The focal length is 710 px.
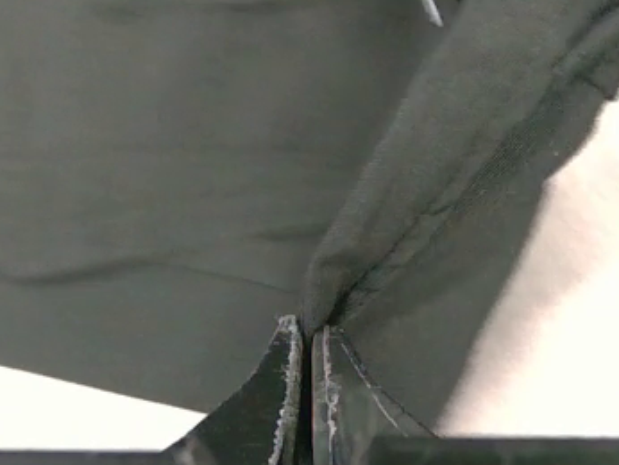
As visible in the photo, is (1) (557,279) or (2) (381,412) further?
(1) (557,279)

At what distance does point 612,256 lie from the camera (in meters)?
0.210

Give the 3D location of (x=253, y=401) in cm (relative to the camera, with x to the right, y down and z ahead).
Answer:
(-0.8, 2.4, 10.1)

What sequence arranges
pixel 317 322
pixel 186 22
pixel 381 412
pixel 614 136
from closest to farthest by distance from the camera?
pixel 381 412, pixel 317 322, pixel 614 136, pixel 186 22

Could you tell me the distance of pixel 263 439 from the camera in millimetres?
86

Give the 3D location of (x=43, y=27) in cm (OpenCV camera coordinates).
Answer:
(-9.3, -7.2, 25.0)

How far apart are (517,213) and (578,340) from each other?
4.4 centimetres

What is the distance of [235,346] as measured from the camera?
240 mm

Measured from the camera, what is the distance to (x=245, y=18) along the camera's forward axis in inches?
9.17

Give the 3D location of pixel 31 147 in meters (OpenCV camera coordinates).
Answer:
(-0.100, -0.030, 0.255)

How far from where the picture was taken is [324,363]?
0.120m

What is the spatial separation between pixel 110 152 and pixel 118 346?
69 mm

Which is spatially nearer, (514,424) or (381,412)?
(381,412)

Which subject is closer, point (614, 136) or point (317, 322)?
point (317, 322)

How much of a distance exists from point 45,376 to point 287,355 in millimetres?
177

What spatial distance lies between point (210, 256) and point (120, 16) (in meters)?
0.087

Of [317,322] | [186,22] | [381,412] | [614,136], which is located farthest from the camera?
[186,22]

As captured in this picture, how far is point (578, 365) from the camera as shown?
0.706 feet

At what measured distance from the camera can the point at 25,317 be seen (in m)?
0.266

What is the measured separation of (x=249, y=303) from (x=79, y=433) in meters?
0.090

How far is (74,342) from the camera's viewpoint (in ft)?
0.852

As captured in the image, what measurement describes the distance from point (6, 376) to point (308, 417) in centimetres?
19.8

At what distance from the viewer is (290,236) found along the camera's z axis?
23.2 cm
